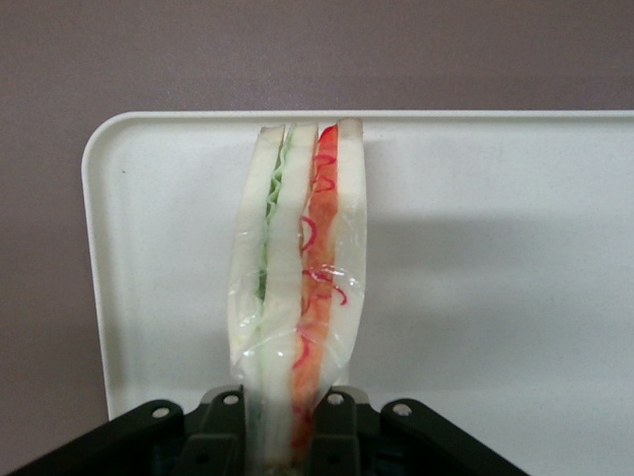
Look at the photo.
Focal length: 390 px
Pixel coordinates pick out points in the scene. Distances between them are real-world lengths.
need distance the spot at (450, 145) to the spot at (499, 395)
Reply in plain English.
Roughly 16 centimeters in a straight line.
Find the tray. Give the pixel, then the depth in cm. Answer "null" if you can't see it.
(501, 277), 23 centimeters
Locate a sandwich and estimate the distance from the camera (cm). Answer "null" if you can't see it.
(299, 288), 14 centimeters
